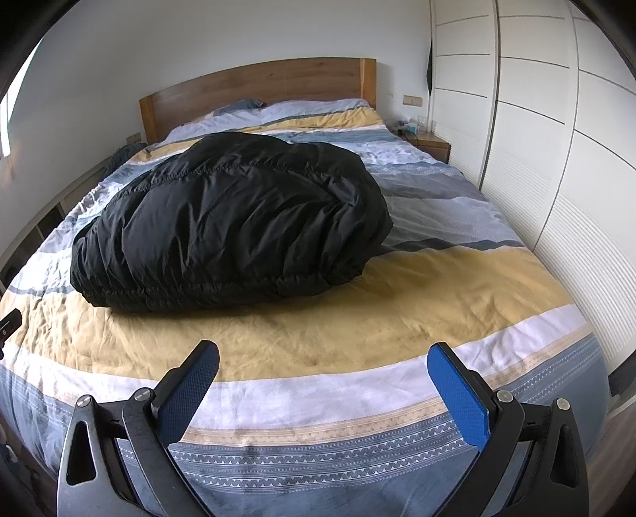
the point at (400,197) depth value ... 494 millimeters
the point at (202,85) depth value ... 1241 millimeters
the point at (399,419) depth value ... 198 millimeters
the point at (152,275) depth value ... 249 millimeters
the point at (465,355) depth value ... 237 millimeters
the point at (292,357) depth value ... 255 millimeters
